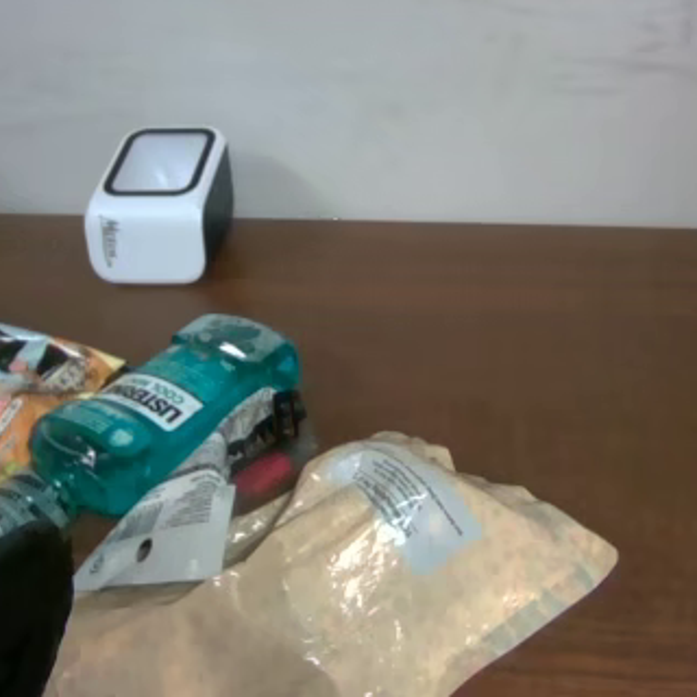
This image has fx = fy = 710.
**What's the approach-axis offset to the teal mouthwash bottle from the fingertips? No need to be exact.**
About 8 inches, forward only.

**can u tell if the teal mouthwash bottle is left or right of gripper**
Left, no doubt.

